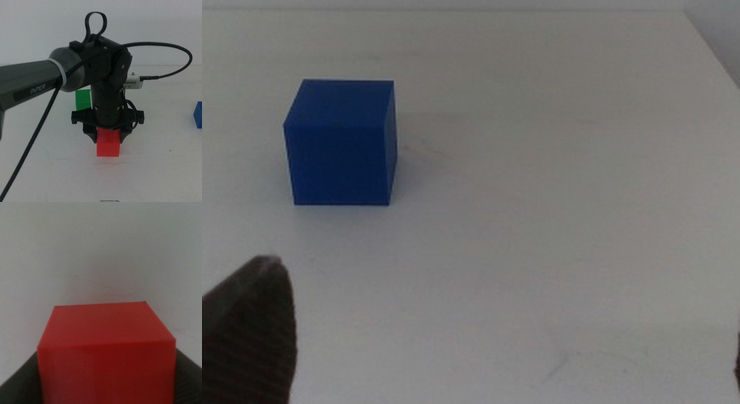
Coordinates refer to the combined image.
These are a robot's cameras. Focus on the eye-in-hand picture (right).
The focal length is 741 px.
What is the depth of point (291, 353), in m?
0.11
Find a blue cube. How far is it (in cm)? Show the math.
Location: (340, 143)
Edges: (339, 81), (339, 204)
Apparent size = 204 - 81 = 123 px
True size ≈ 6.8 cm
Depth = focal length · true size / apparent size = 741 · 6.8 / 123 = 41.0 cm
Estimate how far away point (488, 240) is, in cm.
38.5
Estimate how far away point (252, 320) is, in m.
0.10
